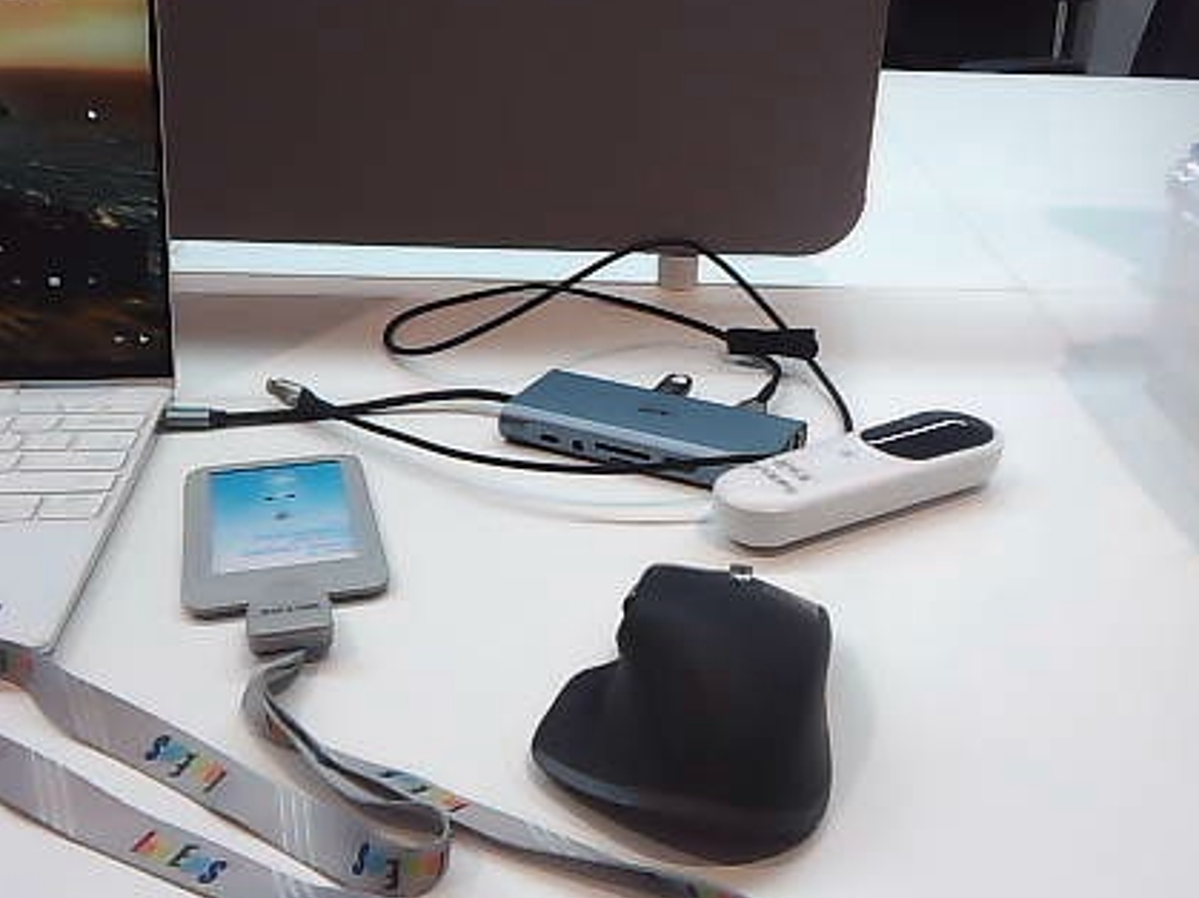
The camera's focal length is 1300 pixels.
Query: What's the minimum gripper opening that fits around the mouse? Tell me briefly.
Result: Maybe 6.7 centimeters.
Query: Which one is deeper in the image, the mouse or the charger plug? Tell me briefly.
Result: Probably the charger plug.
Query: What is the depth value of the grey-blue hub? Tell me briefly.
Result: I'd estimate 53.7 centimeters.
